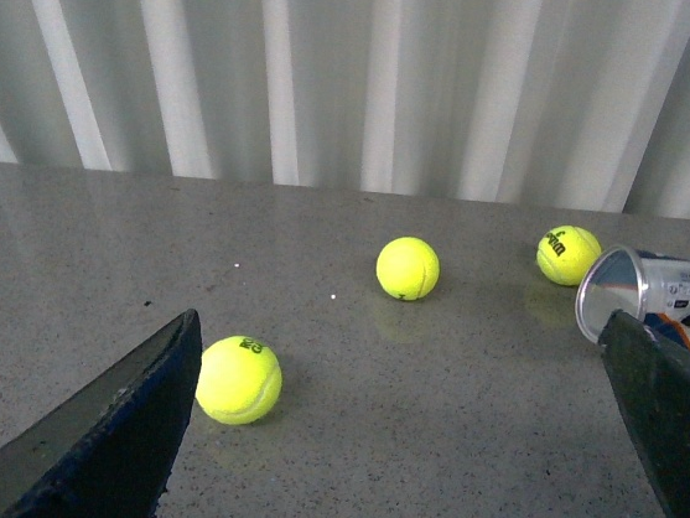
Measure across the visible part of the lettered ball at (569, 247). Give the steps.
Physical span ≈ 6.9 cm
Opposite edges: (548, 278), (583, 228)
Apparent span = √((583 - 548)² + (278 - 228)²) = 61 px
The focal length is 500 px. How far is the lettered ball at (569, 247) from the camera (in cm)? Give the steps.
Distance = focal length × physical span / apparent span = 500 × 6.9 / 61 = 56.6 cm
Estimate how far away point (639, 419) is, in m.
0.089
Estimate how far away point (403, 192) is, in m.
0.736
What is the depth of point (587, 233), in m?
0.557
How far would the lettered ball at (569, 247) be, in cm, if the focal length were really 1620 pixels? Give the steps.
Distance = focal length × physical span / apparent span = 1620 × 6.9 / 61 = 183.2 cm
